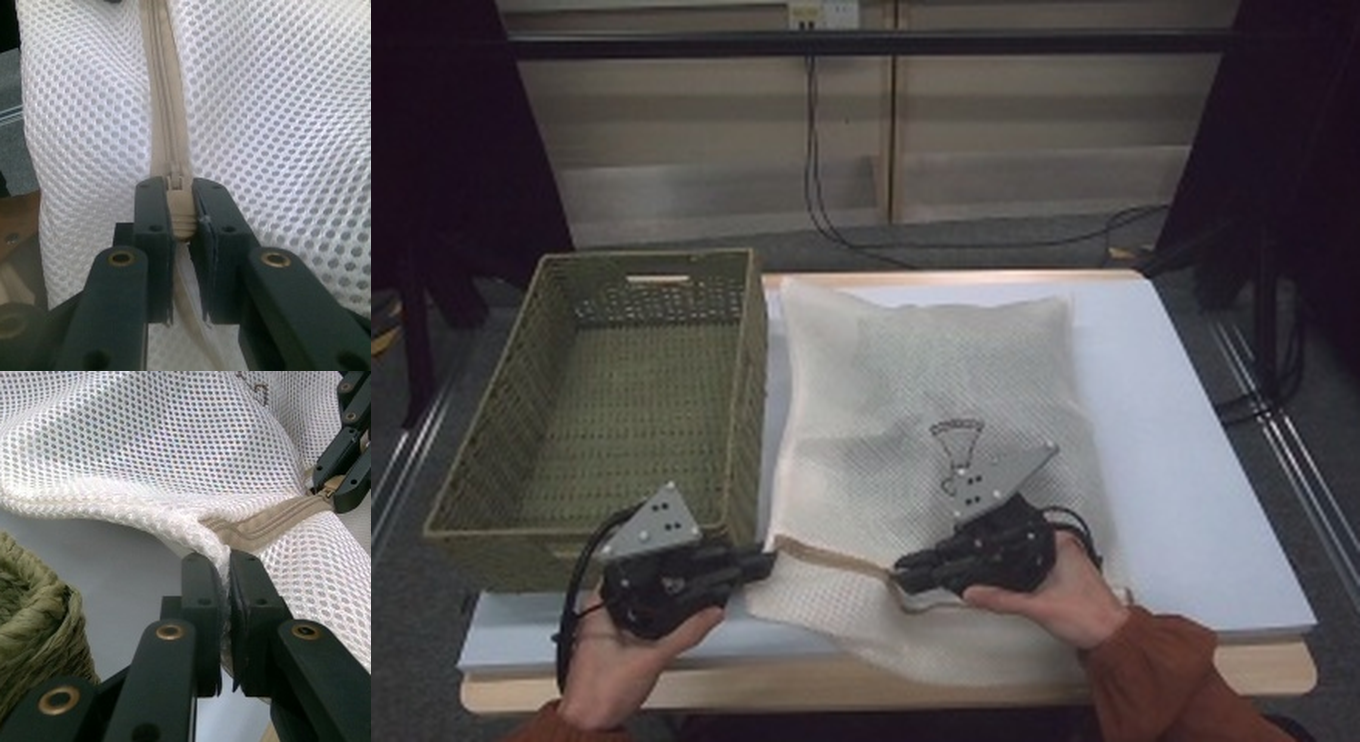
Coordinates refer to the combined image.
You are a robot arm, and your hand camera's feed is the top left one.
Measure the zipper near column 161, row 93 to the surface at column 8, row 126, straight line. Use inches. 53.3 inches
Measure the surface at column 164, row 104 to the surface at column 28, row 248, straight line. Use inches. 10.5 inches
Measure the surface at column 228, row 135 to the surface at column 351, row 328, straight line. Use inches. 3.5 inches
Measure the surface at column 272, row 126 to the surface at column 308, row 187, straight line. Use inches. 1.3 inches
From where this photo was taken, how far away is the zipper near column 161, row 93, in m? 0.124 metres
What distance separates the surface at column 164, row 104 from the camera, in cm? 12.1 centimetres
